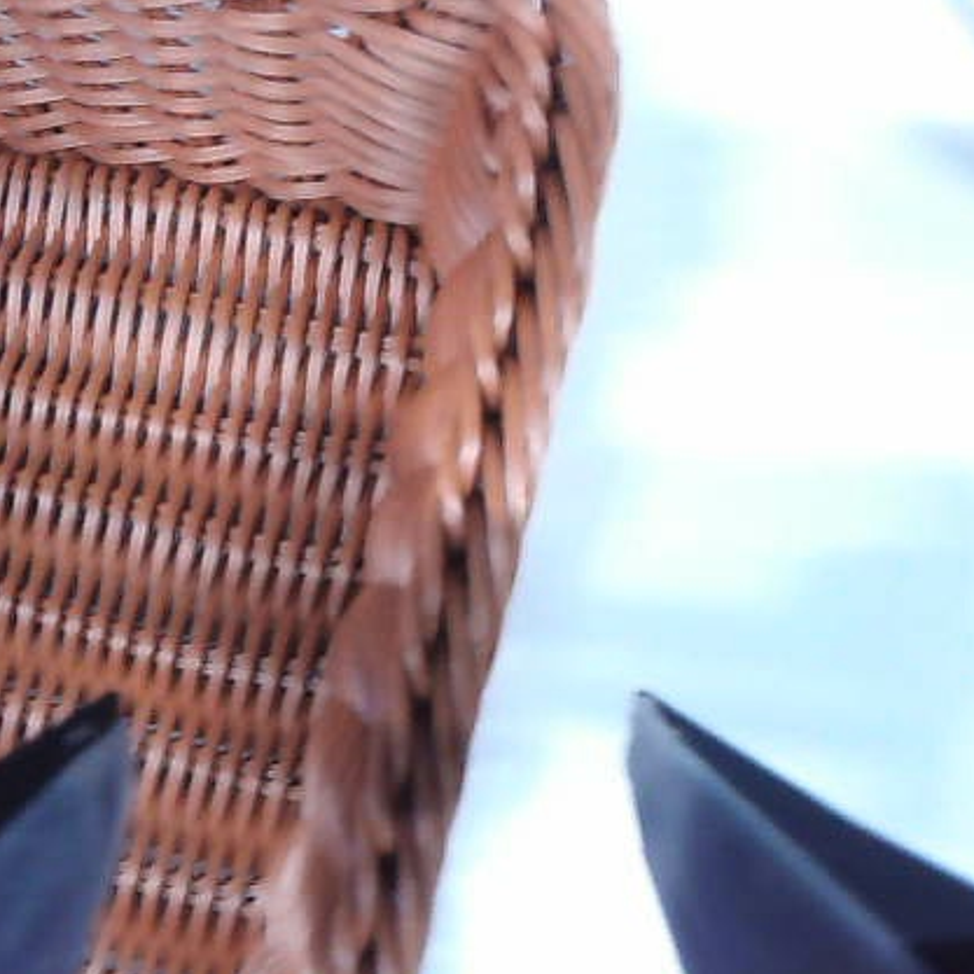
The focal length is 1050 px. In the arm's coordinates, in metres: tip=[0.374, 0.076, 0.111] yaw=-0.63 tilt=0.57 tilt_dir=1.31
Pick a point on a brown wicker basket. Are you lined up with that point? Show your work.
Brown wicker basket: at (94, 321)
Spot straight below the gripper: (390, 770)
Gap right in the picture ≈ -0.080 m
Gap up in the picture ≈ 0.085 m
Picture right, in the arm's axes = (cos(yaw), sin(yaw)) = (cos(-0.63), sin(-0.63)) = (0.808, -0.589)
Picture up, in the arm's axes = (-sin(yaw), cos(yaw)) = (0.589, 0.808)
Move = gap right × picture right + gap up × picture up = -0.080 × (0.808, -0.589) + 0.085 × (0.589, 0.808) = (-0.015, 0.116) m
Target = tip + move = (0.374, 0.076) + (-0.015, 0.116) = (0.359, 0.192) m
Distance to move = √((-0.015)² + 0.116²) = 0.117 m
Lined up (within 0.02 m)? 0.117 ≥ 0.02, so no
